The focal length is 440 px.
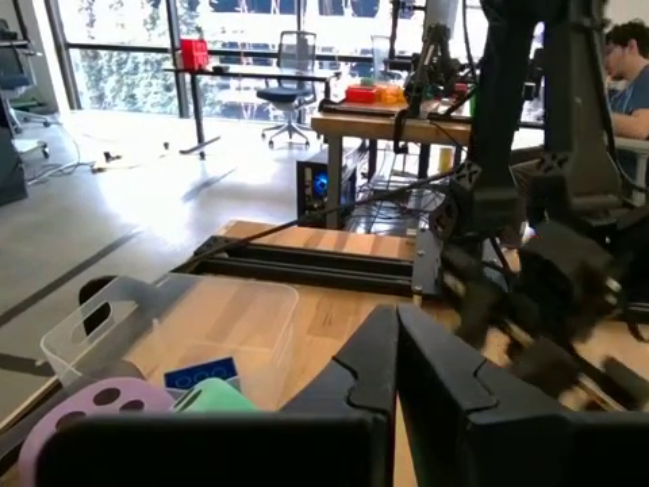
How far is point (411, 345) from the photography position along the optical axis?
0.272 feet

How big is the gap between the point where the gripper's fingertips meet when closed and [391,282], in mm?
487

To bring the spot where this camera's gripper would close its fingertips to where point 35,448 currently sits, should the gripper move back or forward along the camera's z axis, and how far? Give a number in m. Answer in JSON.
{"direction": "forward", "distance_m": 0.177}

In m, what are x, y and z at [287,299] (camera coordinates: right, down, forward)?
(-0.047, 0.073, 0.578)

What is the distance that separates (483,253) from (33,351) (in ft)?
6.160

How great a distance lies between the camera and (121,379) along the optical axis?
337mm

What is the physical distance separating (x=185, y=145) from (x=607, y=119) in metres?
4.209

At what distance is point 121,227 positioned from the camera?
9.219ft

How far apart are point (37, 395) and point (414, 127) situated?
5.069ft

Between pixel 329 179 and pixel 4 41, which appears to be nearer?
pixel 329 179

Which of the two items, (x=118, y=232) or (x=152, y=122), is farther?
(x=152, y=122)

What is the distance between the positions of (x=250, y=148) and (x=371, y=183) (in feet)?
6.327

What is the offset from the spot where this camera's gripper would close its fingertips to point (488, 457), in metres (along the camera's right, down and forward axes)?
(0.000, 0.005, -0.059)

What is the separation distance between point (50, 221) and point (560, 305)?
10.643 feet

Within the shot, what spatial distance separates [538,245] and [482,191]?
20.2cm

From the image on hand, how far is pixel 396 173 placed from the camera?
3076 mm

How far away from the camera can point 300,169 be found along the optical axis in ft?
8.252

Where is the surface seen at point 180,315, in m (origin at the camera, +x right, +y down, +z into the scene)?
(-0.173, 0.088, 0.544)

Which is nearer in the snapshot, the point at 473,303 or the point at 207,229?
the point at 473,303

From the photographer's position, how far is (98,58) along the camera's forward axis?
463.3 cm

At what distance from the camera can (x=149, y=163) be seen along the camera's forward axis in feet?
13.064

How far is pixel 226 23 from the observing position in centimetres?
410.7

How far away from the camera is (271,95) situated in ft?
13.442

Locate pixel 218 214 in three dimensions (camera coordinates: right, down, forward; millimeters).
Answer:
(-701, -193, 2992)

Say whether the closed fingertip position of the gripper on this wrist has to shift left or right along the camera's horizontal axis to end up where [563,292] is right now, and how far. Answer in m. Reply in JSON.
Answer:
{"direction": "right", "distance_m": 0.149}

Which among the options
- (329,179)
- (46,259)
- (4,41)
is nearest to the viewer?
(329,179)

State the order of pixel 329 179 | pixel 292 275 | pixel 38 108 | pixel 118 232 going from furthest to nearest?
1. pixel 38 108
2. pixel 118 232
3. pixel 329 179
4. pixel 292 275
